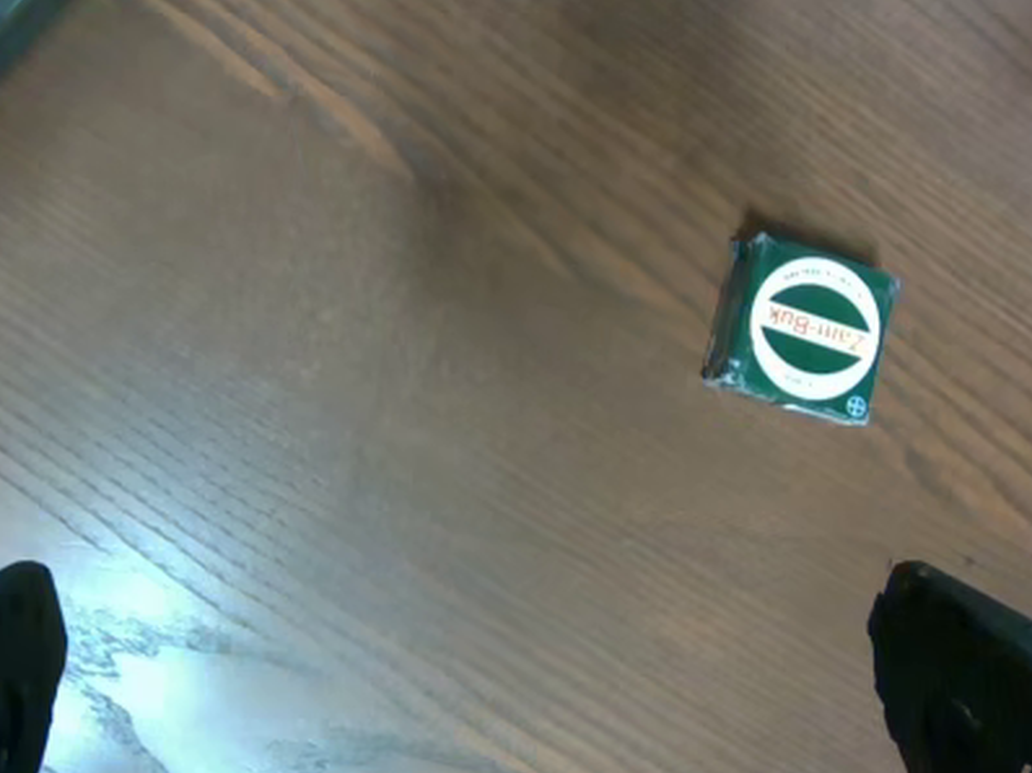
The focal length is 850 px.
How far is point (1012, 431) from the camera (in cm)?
37.0
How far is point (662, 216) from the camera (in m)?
0.355
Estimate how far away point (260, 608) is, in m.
0.318
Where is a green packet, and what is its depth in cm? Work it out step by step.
Location: (802, 317)
Opposite edges: (718, 306), (879, 348)
Apparent span = √((879 − 718)² + (348 − 306)²) = 166 px
True span ≈ 6.4 cm
Depth = focal length × true span ÷ apparent span = 850 × 6.4 ÷ 166 = 32.8 cm
